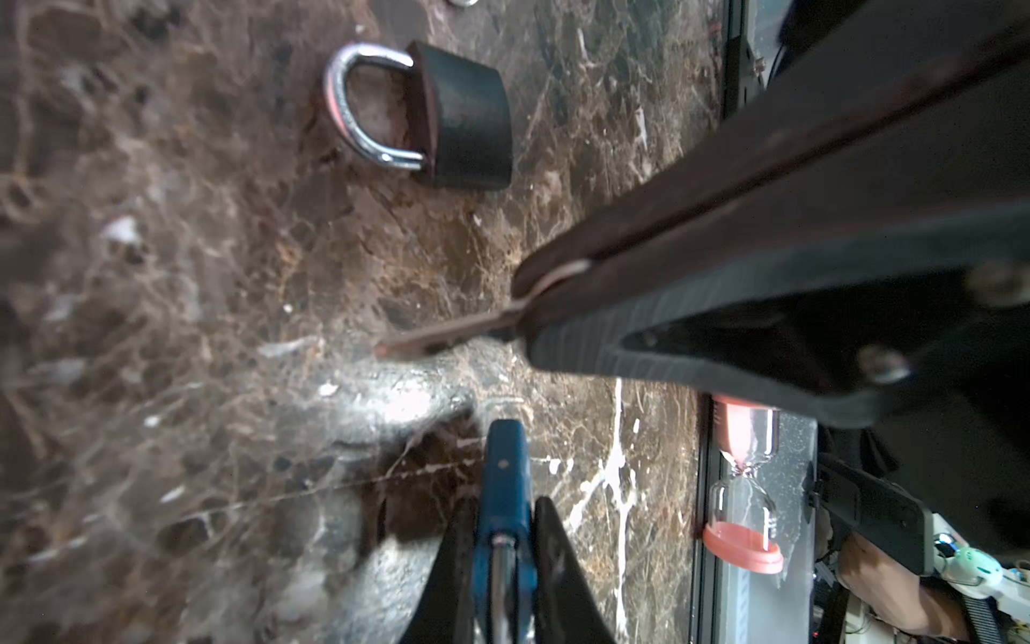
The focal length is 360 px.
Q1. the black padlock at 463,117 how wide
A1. 31 mm.

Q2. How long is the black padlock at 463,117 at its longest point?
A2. 49 mm.

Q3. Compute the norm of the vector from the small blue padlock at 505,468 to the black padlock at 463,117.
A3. 84 mm.

